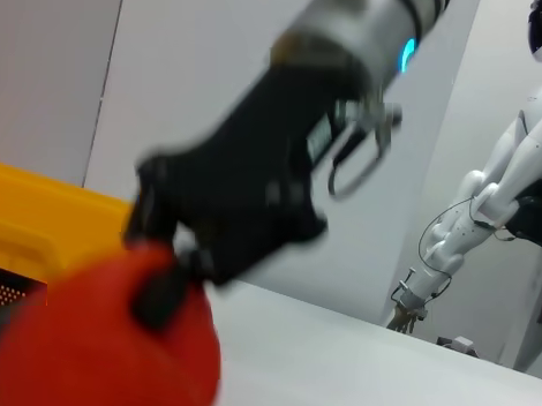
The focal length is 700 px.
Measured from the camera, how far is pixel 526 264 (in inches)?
96.36

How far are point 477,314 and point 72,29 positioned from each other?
2.099 meters

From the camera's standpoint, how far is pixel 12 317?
33.8 cm

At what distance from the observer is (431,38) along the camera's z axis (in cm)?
80.3

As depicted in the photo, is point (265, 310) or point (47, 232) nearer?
point (47, 232)

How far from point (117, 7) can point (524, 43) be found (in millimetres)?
1868

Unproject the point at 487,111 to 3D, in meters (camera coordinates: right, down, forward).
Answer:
(0.729, -0.309, 2.401)

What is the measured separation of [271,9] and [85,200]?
0.378 metres

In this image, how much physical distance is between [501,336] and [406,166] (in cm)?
187.5

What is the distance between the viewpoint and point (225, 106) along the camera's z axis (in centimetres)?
84.0

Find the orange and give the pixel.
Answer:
(105, 377)

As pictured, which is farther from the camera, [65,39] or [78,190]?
[65,39]

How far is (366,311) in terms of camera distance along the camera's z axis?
0.862 m

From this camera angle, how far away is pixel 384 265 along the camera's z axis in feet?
2.793

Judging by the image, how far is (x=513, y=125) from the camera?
2.139m

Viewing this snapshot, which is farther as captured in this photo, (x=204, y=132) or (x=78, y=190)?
(x=204, y=132)

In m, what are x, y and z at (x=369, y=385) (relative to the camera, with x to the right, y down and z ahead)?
(0.088, 0.164, 0.631)

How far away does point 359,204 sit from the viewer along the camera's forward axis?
2.760 feet
